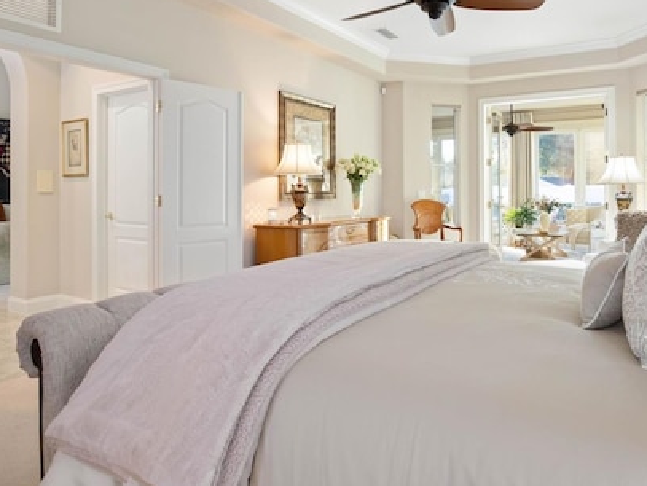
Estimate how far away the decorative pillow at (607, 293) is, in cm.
140.2
